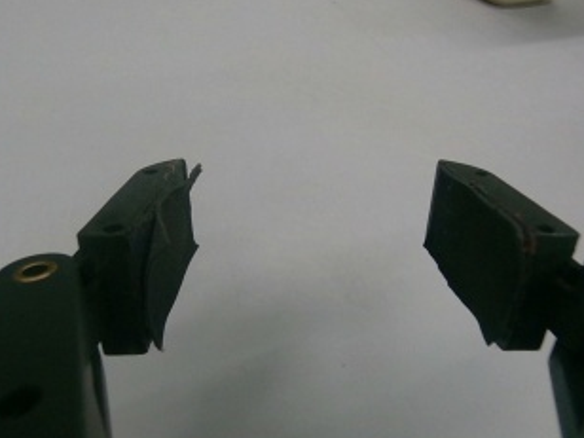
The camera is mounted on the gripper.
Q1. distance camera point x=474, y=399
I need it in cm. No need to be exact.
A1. 13

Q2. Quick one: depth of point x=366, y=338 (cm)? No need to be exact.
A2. 14

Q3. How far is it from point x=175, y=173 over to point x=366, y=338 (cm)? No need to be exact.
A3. 9

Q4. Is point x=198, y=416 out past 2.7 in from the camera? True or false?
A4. True

